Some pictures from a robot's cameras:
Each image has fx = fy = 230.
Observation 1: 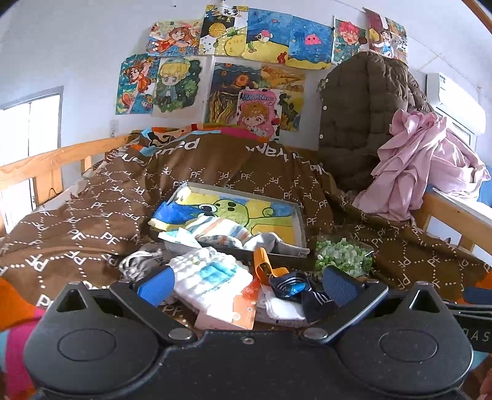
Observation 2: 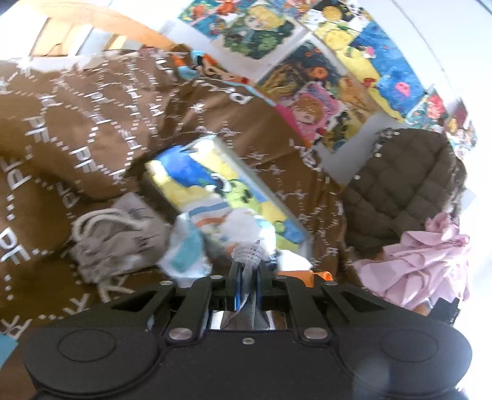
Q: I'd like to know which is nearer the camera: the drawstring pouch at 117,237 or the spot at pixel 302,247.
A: drawstring pouch at 117,237
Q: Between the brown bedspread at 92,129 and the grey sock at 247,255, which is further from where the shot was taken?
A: brown bedspread
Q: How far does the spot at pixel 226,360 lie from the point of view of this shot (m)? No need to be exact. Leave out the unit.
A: 0.05
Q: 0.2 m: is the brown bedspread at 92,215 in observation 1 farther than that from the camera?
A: yes
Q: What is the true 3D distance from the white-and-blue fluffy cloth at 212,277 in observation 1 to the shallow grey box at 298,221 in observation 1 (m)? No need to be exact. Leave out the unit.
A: 0.37
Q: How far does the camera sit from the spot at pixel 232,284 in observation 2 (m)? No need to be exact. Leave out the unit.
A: 0.11
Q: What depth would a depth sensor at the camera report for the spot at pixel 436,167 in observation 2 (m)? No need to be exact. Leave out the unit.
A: 0.65
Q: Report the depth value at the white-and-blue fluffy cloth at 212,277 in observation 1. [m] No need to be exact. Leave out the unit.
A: 0.32
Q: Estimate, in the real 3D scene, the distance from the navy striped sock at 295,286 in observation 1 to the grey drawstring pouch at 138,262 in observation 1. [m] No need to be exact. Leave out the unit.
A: 0.26
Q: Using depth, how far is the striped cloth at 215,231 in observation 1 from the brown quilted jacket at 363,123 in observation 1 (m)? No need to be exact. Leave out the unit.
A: 0.73
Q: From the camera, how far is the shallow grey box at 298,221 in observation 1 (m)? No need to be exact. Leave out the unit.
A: 0.62
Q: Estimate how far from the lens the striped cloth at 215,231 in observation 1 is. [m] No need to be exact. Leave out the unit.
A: 0.50
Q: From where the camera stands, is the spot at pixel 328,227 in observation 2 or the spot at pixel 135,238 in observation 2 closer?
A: spot at pixel 135,238 in observation 2
